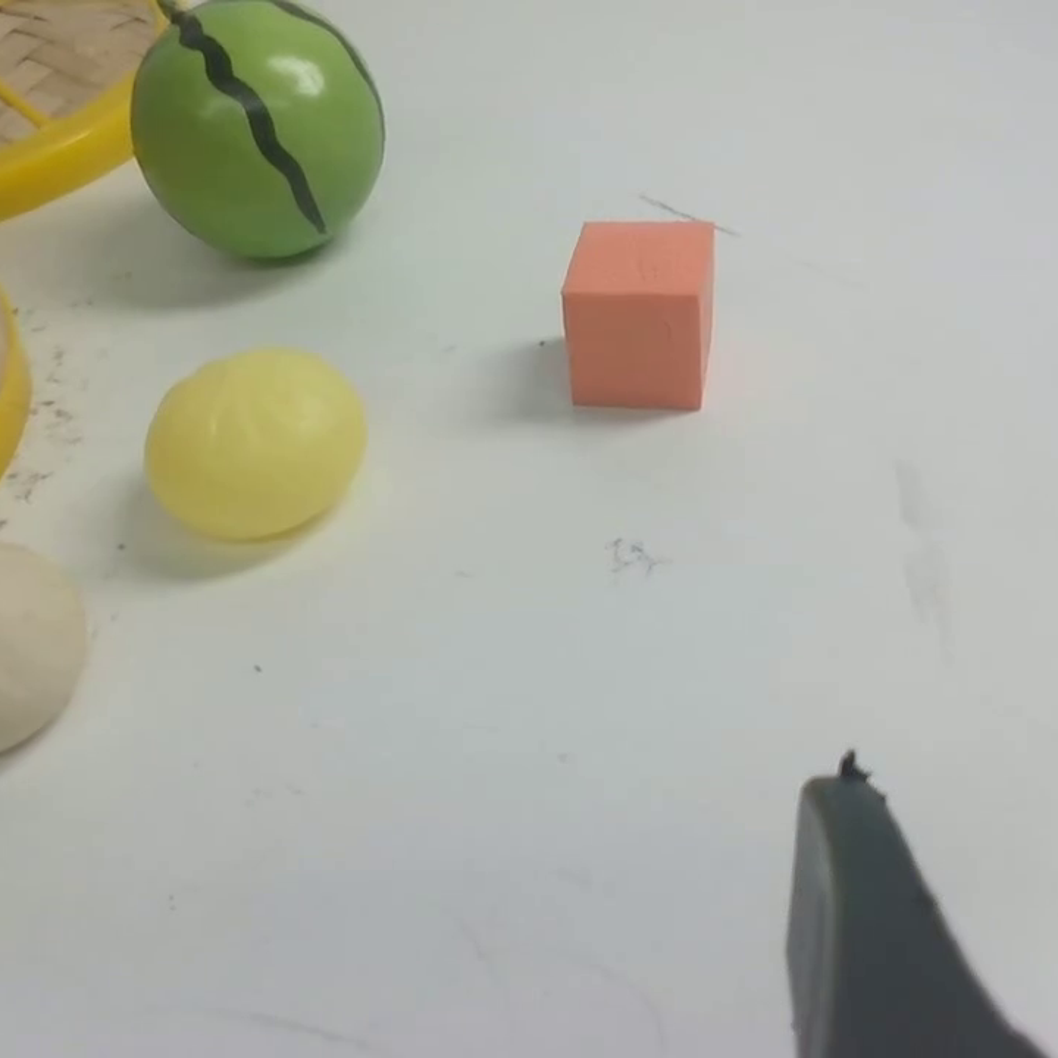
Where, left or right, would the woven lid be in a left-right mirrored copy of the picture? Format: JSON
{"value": "right"}
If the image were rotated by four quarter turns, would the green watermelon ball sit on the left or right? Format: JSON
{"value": "left"}
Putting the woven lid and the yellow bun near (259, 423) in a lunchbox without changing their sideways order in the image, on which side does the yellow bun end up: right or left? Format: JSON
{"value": "right"}
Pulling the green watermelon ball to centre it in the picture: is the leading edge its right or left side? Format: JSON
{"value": "right"}
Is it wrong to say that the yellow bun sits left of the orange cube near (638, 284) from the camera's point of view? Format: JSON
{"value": "no"}
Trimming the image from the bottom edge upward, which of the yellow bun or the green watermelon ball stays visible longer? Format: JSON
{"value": "the green watermelon ball"}
